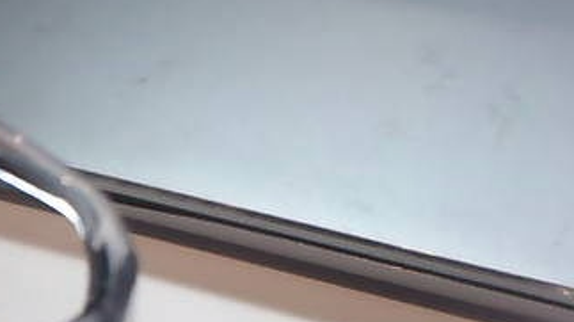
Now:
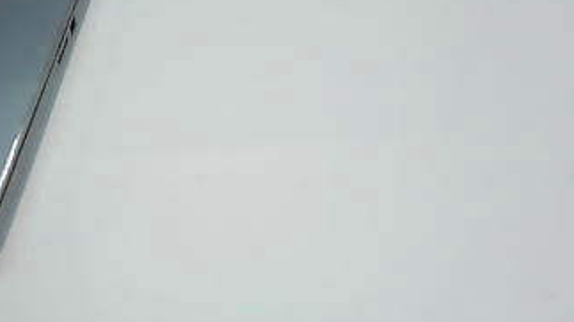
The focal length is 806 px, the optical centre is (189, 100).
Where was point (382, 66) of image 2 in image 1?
out of view
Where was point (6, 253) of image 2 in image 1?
out of view
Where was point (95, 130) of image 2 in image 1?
out of view
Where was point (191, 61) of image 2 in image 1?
out of view
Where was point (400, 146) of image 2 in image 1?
out of view
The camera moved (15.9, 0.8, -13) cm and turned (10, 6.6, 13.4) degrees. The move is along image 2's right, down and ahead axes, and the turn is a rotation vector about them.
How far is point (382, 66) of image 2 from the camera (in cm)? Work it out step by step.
Match in image 1: out of view, so can't triangulate
Estimated depth ≈ 39.0 cm
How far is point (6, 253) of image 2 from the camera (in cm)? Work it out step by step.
Match in image 1: out of view, so can't triangulate
Estimated depth ≈ 31.1 cm
